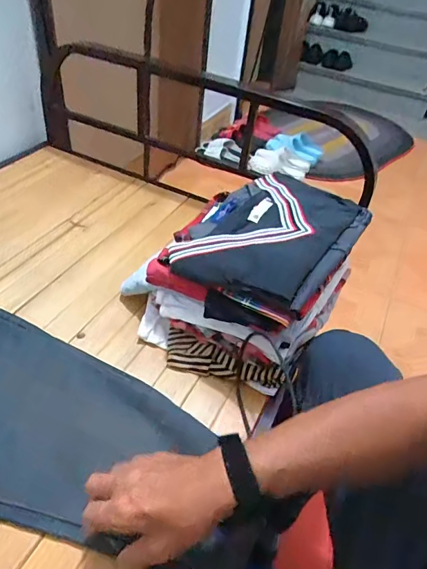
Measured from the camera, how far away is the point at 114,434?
1.746 feet

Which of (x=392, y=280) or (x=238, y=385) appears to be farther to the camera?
(x=392, y=280)

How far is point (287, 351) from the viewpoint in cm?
57.2

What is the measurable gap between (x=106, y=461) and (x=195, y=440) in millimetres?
110

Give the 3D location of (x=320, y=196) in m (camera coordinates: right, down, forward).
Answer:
(0.183, -0.150, 0.716)

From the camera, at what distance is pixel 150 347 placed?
2.086ft

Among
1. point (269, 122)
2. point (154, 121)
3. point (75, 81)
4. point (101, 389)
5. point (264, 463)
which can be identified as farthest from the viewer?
point (269, 122)

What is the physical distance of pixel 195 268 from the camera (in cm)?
55.8

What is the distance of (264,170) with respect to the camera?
2.041m

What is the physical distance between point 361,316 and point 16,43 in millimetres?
1204

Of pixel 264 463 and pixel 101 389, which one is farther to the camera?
pixel 101 389

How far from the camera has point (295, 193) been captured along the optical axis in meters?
0.726

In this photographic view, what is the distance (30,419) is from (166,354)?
19.7 centimetres

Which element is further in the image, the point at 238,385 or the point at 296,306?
the point at 238,385

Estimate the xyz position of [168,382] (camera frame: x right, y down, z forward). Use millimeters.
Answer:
(-66, 142, 611)

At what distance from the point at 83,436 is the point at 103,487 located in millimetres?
144

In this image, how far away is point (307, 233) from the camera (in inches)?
24.29

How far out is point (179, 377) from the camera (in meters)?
0.609

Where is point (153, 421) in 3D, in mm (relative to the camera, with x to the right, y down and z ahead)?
(-77, 176, 540)

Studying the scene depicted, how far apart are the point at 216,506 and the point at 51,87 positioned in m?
1.015

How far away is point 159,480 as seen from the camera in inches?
15.02

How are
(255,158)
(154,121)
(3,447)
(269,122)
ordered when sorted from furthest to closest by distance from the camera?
1. (269,122)
2. (255,158)
3. (154,121)
4. (3,447)

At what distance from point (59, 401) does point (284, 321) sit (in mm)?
311
